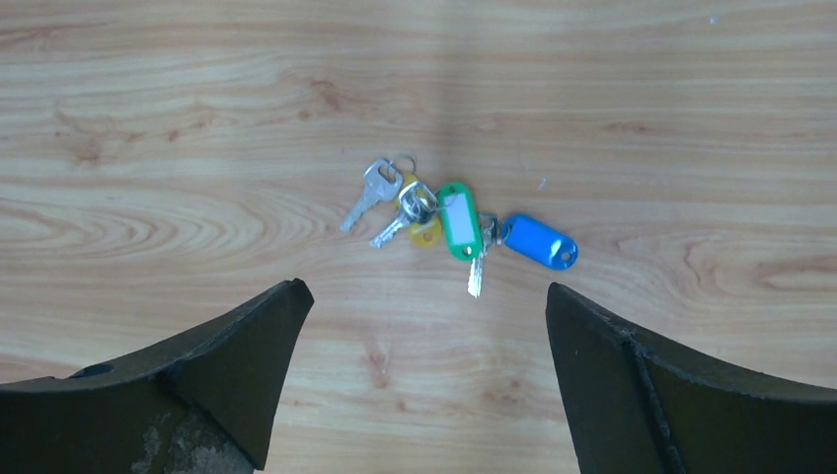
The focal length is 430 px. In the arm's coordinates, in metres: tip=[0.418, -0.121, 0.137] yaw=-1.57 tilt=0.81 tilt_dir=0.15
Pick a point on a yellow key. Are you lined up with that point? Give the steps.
Yellow key: pixel (425, 232)
Spot straight below the gripper: (452, 253)
Gap right in the picture ≈ -0.017 m
Gap up in the picture ≈ 0.013 m
Picture right, in the arm's axes = (cos(yaw), sin(yaw)) = (cos(-1.57), sin(-1.57)) = (0.001, -1.000)
Picture up, in the arm's axes = (-sin(yaw), cos(yaw)) = (1.000, 0.001)
Move = gap right * picture right + gap up * picture up = -0.017 * (0.001, -1.000) + 0.013 * (1.000, 0.001) = (0.013, 0.017) m
Goal = tip + move = (0.418, -0.121) + (0.013, 0.017) = (0.431, -0.104) m
Distance to move = sqrt(0.013^2 + 0.017^2) = 0.021 m
Lined up (within 0.02 m)? 0.021 >= 0.02, so no
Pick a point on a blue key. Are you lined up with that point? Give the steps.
Blue key: pixel (533, 239)
Spot straight below the gripper: (452, 253)
Gap right in the picture ≈ 0.049 m
Gap up in the picture ≈ 0.011 m
Picture right, in the arm's axes = (cos(yaw), sin(yaw)) = (cos(-1.57), sin(-1.57)) = (0.001, -1.000)
Picture up, in the arm's axes = (-sin(yaw), cos(yaw)) = (1.000, 0.001)
Move = gap right * picture right + gap up * picture up = 0.049 * (0.001, -1.000) + 0.011 * (1.000, 0.001) = (0.011, -0.049) m
Goal = tip + move = (0.418, -0.121) + (0.011, -0.049) = (0.429, -0.170) m
Distance to move = sqrt(0.011^2 + (-0.049)^2) = 0.050 m
Lined up (within 0.02 m)? 0.050 >= 0.02, so no
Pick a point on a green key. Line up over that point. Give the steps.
Green key: pixel (460, 217)
Spot straight below the gripper: (452, 253)
Gap right in the picture ≈ 0.005 m
Gap up in the picture ≈ 0.023 m
Picture right, in the arm's axes = (cos(yaw), sin(yaw)) = (cos(-1.57), sin(-1.57)) = (0.001, -1.000)
Picture up, in the arm's axes = (-sin(yaw), cos(yaw)) = (1.000, 0.001)
Move = gap right * picture right + gap up * picture up = 0.005 * (0.001, -1.000) + 0.023 * (1.000, 0.001) = (0.023, -0.005) m
Goal = tip + move = (0.418, -0.121) + (0.023, -0.005) = (0.441, -0.126) m
Distance to move = sqrt(0.023^2 + (-0.005)^2) = 0.024 m
Lined up already (within 0.02 m)? 0.024 >= 0.02, so no
